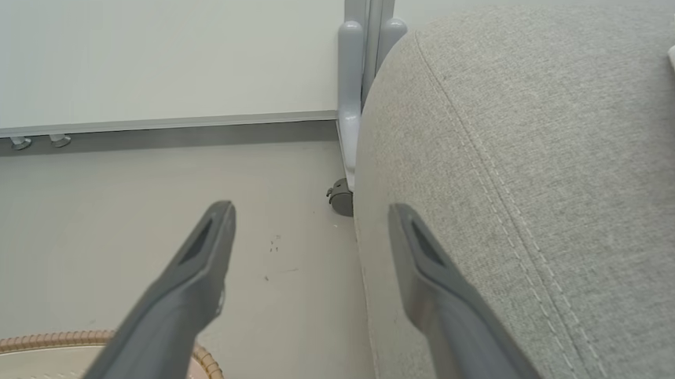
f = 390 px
For this image, determine the depth of the grey upright post at column 363, row 19. Reply in plain English.
It's roughly 605 mm from the lens.
For this image, determine the depth of point column 218, row 265. Reply in plain English.
It's roughly 89 mm from the lens.
For this image, determine the depth of point column 187, row 205. Reply in plain English.
It's roughly 633 mm from the lens.
For this image, determine the depth of point column 235, row 297. Reply in plain English.
It's roughly 512 mm from the lens.
For this image, determine the depth of point column 9, row 297. Reply in plain English.
It's roughly 499 mm from the lens.
For this image, determine the depth of point column 197, row 246. Reply in plain English.
It's roughly 90 mm from the lens.
